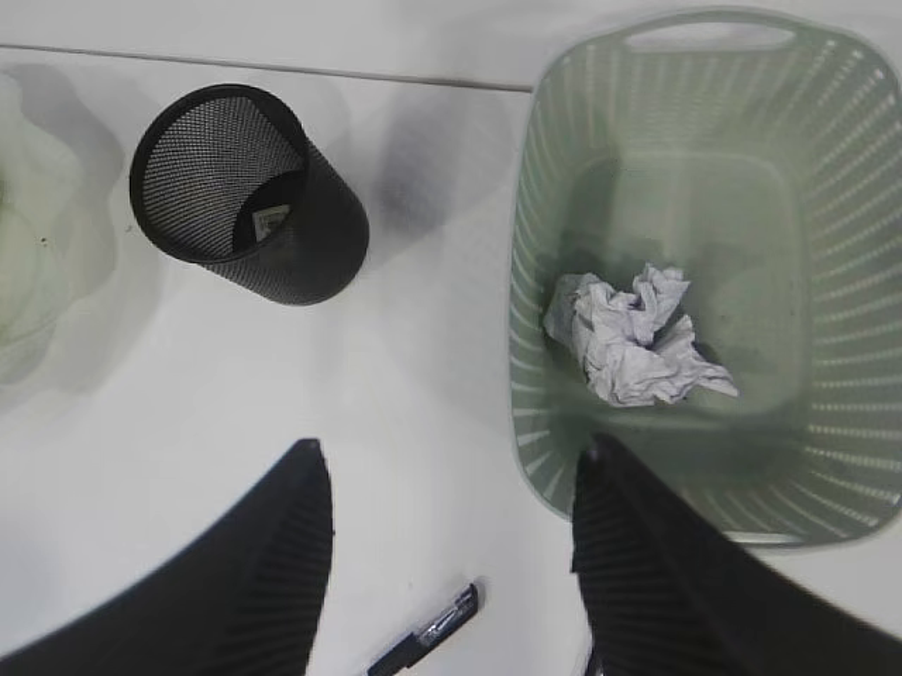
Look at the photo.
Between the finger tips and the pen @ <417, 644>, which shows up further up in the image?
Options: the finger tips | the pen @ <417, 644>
the finger tips
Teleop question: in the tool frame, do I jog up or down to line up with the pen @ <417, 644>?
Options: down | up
down
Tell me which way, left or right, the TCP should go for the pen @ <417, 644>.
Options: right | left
left
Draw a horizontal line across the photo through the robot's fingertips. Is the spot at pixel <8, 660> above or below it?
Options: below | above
below
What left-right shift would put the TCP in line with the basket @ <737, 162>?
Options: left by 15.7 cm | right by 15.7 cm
right by 15.7 cm
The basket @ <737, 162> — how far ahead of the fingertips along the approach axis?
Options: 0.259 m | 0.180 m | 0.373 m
0.259 m
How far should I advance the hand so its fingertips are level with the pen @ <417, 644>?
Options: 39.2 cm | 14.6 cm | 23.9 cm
14.6 cm
